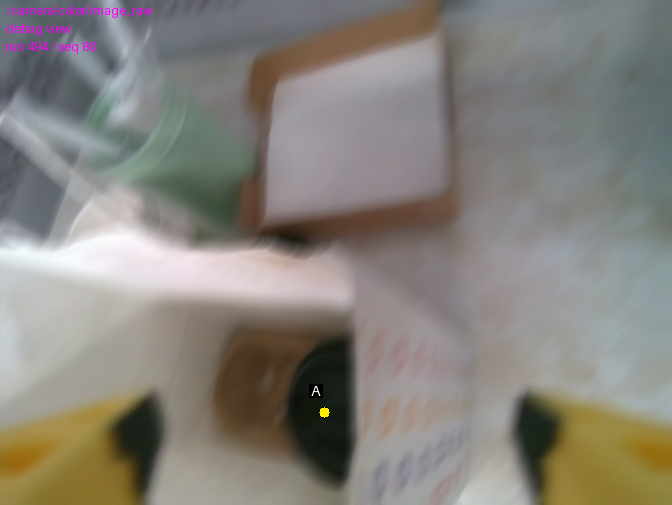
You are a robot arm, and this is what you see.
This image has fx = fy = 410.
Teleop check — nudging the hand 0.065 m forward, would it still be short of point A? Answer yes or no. Yes
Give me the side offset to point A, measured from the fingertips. Left 0.008 m
